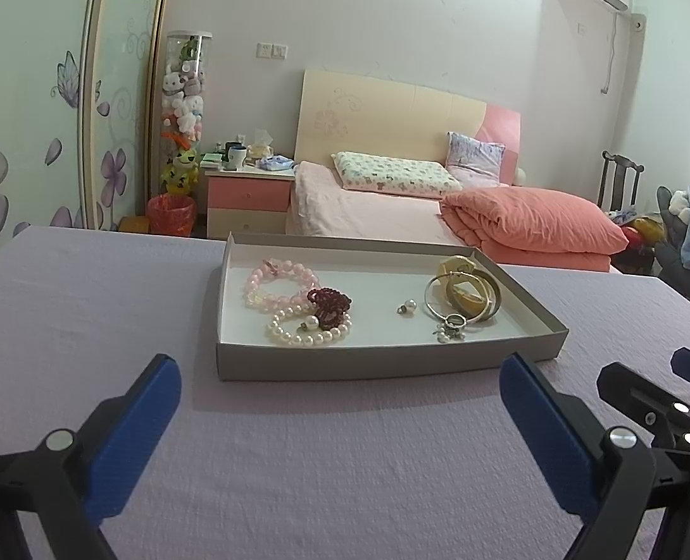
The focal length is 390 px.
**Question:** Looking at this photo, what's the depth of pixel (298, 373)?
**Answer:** about 28.1 cm

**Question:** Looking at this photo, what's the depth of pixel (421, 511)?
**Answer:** about 20.0 cm

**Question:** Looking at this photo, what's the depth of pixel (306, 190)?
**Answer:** about 179.6 cm

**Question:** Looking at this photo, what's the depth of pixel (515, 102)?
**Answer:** about 228.5 cm

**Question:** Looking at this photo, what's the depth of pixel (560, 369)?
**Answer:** about 34.2 cm

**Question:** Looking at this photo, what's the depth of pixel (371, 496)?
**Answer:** about 20.7 cm

